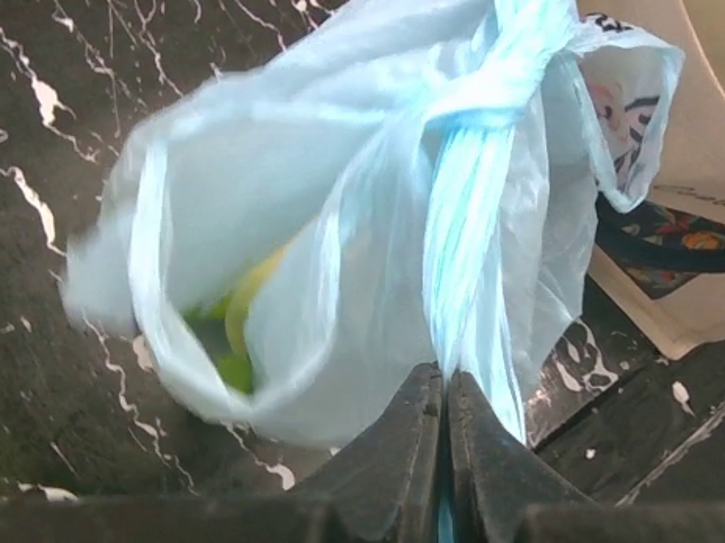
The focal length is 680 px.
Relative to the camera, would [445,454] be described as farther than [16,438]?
No

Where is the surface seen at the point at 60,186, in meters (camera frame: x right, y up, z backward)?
(-0.173, 0.048, -0.419)

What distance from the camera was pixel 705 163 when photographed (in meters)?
0.267

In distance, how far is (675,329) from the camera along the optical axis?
46.2cm

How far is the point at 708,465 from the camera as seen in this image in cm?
46.1

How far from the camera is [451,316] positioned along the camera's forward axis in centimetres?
13.9

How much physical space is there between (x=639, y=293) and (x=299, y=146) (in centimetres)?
34.4

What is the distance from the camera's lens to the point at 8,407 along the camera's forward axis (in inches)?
15.10

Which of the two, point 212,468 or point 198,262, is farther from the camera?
point 212,468

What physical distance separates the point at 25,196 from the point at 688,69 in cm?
35.7

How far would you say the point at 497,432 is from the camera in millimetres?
100

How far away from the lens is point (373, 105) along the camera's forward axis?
0.605 feet

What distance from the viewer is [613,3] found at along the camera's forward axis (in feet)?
0.908

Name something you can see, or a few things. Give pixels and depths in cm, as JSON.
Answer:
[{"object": "knot", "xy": [497, 68], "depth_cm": 15.4}]

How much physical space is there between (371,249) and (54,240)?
0.304 metres

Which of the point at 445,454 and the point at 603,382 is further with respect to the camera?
the point at 603,382

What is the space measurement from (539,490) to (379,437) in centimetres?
2.9

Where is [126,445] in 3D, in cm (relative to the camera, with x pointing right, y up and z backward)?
(-12.9, -9.7, -39.0)
